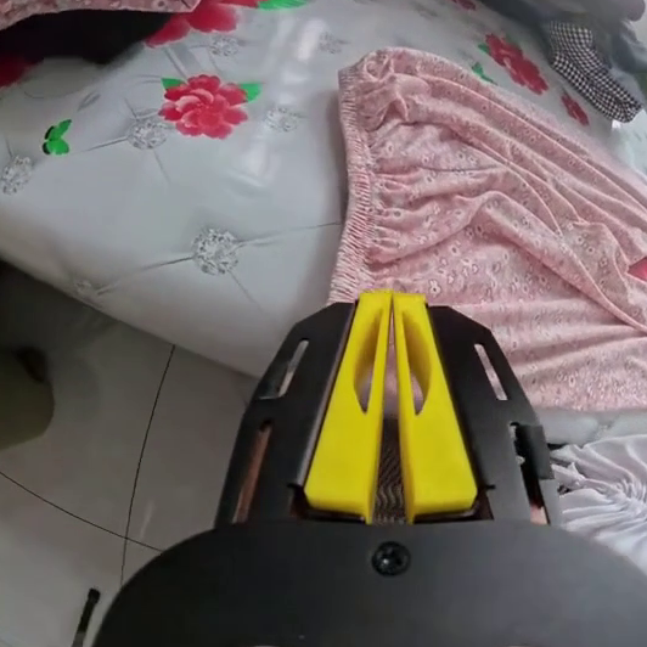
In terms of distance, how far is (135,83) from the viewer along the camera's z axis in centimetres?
24.0

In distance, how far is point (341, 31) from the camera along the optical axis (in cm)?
31.2

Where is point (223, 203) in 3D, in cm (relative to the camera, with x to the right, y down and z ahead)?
(-7.7, -8.7, 24.3)

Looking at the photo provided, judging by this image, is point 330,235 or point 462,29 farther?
point 462,29

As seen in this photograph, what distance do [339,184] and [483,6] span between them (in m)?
0.591

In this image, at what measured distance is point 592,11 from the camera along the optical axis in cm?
31.7

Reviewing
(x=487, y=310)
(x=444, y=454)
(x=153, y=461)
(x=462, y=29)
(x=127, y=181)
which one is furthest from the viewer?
(x=153, y=461)

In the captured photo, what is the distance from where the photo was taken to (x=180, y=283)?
0.765ft

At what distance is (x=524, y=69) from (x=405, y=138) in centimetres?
39.1

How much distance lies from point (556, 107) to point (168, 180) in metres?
0.613

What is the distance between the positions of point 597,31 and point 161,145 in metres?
0.747

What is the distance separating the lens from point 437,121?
0.302 meters

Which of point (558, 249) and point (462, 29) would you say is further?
point (462, 29)

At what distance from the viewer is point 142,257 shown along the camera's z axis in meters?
0.226

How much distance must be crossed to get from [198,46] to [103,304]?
25.5 cm

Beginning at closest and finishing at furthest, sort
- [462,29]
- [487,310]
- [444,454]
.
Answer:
[444,454] → [487,310] → [462,29]

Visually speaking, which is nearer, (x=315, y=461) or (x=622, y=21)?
(x=315, y=461)

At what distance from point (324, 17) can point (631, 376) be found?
2.088 ft

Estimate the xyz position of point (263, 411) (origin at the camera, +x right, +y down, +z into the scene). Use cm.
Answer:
(-1.5, 2.1, 8.3)

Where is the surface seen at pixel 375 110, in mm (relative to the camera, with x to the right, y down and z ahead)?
(41, -200, 280)

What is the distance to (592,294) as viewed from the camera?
332mm

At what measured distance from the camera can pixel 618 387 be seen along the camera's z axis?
33.8cm

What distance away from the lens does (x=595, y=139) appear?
0.448 m
